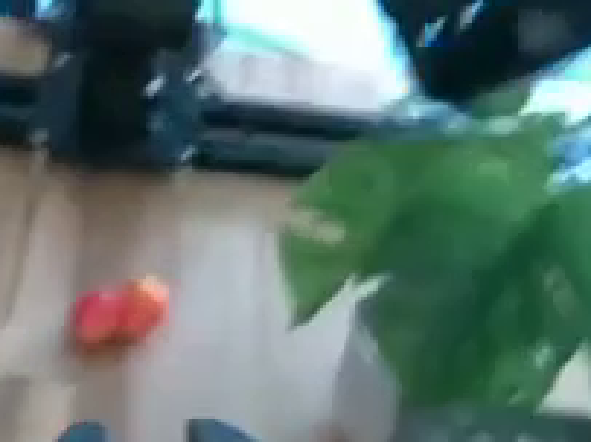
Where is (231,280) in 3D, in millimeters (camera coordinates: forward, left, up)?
(636, 44, -40)

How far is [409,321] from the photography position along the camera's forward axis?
39.4 centimetres

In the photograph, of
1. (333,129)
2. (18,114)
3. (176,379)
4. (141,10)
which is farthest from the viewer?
(333,129)

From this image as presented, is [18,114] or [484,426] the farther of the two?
[18,114]

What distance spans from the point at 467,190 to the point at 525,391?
0.274ft

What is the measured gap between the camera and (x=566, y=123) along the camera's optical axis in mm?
439

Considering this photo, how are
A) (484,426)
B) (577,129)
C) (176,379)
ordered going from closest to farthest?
1. (484,426)
2. (577,129)
3. (176,379)

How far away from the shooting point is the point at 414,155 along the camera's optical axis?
16.51 inches

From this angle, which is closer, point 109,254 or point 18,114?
point 109,254

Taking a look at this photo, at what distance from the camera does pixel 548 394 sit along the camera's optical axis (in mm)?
412

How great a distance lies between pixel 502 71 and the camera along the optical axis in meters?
0.23

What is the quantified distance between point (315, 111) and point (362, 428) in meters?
0.32

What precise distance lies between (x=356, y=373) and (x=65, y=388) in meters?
0.17

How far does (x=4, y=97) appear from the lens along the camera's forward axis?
722 millimetres

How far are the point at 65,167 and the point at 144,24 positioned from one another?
128 mm

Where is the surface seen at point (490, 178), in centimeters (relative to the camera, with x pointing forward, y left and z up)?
(39.7, -7.3, 1.6)

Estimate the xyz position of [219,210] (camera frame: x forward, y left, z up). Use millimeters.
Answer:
(689, 56, 7)

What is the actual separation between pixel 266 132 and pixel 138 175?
0.377 ft

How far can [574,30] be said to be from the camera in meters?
0.21

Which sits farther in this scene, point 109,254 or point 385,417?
point 109,254

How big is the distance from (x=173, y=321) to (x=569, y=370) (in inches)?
10.20

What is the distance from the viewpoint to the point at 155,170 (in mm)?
707

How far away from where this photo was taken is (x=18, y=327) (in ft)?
1.84
